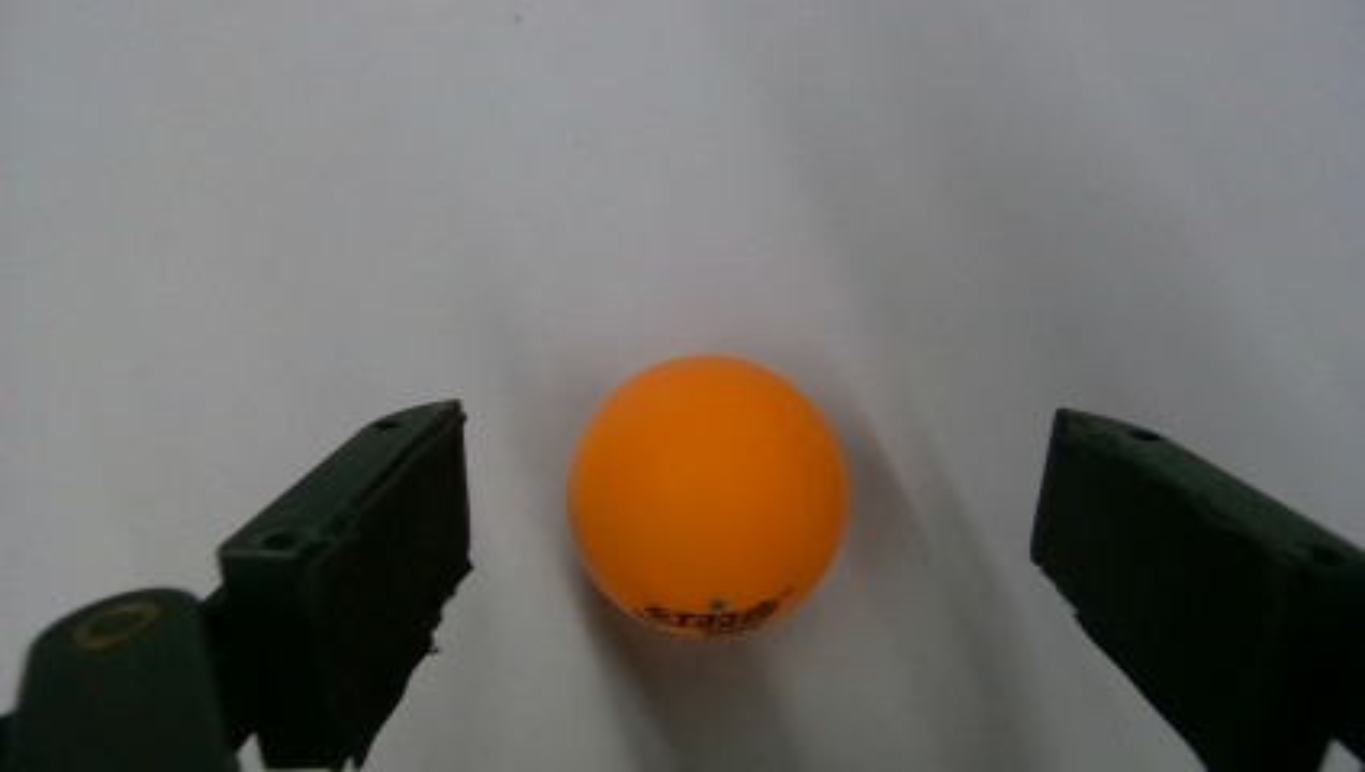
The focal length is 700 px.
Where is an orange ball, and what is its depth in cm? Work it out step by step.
Pixel: (709, 490)
Edges: (568, 496), (845, 496)
Span in the image = 845 - 568 = 277 px
Physical span ≈ 3.8 cm
Distance from the camera = focal length · physical span / span in the image = 700 · 3.8 / 277 = 9.6 cm
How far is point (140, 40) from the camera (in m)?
0.146
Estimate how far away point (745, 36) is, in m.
0.139
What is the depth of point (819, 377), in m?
0.126
